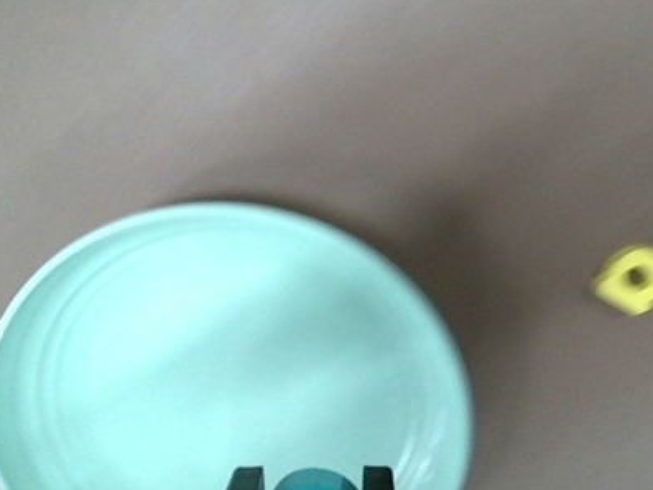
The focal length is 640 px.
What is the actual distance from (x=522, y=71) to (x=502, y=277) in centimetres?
8.2

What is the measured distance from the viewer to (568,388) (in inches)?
10.87

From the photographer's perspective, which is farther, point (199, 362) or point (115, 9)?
point (199, 362)

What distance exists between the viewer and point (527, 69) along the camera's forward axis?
0.782 ft

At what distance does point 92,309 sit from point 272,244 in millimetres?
79

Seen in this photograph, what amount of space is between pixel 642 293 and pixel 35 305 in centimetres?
24.3

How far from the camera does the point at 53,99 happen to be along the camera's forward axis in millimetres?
246

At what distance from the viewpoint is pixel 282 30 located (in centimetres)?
23.7

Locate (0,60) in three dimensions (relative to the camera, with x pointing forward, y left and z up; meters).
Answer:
(0.243, 0.121, 0.069)

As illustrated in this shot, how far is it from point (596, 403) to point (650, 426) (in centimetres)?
2.9

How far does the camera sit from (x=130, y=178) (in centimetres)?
25.4

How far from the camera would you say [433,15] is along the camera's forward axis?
0.234 meters

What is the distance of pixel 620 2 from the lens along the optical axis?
231 mm

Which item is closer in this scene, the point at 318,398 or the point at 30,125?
the point at 30,125

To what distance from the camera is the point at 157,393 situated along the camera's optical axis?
0.899 ft

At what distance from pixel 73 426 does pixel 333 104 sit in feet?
0.578

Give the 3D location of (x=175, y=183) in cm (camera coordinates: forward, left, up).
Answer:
(25.4, 5.9, 2.4)

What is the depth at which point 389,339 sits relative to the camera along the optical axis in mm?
257

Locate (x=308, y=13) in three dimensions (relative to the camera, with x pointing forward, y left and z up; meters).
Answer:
(0.235, 0.006, 0.084)

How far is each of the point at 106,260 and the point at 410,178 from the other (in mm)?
122
